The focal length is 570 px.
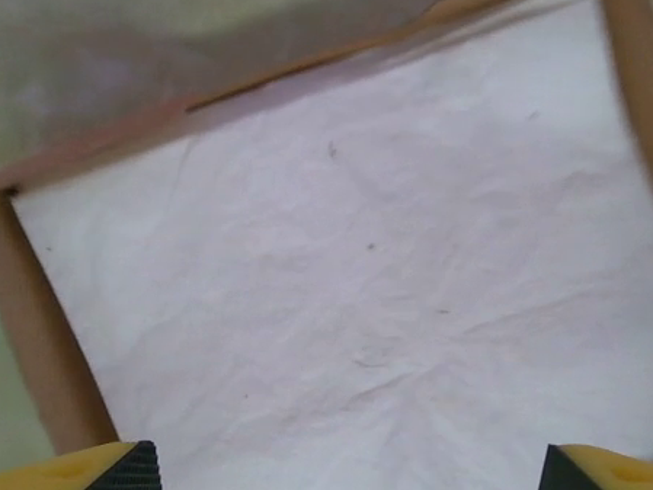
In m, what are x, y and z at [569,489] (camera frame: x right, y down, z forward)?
(0.034, 0.034, 0.078)

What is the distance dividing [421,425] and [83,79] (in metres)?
0.169

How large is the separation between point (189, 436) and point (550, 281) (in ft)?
0.444

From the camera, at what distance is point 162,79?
20.7cm

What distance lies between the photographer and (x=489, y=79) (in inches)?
7.80

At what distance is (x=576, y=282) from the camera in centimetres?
20.5

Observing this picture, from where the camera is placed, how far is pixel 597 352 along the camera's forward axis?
20.7cm

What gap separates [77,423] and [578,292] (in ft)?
0.562

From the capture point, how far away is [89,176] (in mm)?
173

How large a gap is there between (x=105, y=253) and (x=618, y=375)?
186mm

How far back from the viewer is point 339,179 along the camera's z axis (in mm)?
190

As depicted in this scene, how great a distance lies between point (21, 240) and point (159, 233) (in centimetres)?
3.8

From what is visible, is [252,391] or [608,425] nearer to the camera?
[252,391]

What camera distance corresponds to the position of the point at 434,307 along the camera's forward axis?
7.73 inches

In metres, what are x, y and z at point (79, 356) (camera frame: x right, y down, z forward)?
(-0.075, 0.034, 0.174)

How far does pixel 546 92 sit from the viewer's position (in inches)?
7.88

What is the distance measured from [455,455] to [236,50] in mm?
166

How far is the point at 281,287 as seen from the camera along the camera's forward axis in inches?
7.38

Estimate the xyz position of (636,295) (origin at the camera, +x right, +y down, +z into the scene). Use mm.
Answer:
(115, 19, 208)

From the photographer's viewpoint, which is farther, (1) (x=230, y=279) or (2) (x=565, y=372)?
(2) (x=565, y=372)
